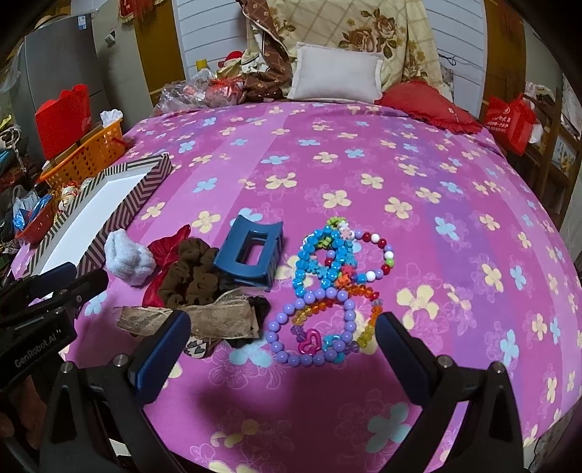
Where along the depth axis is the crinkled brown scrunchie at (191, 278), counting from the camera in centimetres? 18.2 centimeters
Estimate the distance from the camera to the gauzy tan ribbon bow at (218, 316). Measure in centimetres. 14.4 centimeters
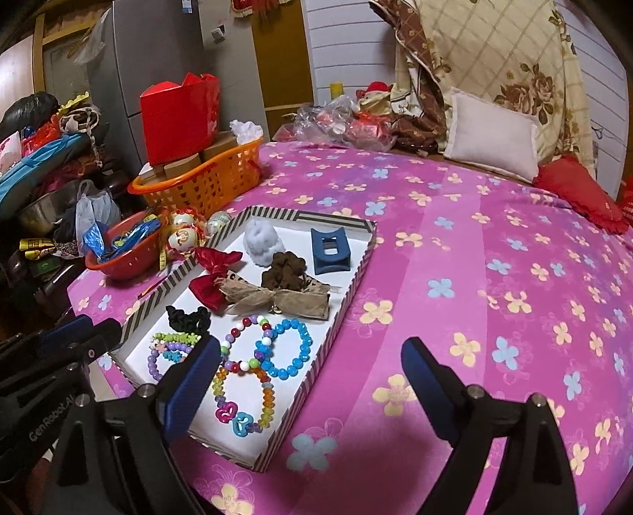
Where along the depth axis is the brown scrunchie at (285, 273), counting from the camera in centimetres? 29.9 centimeters
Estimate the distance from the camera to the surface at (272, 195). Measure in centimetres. 54.2 centimeters
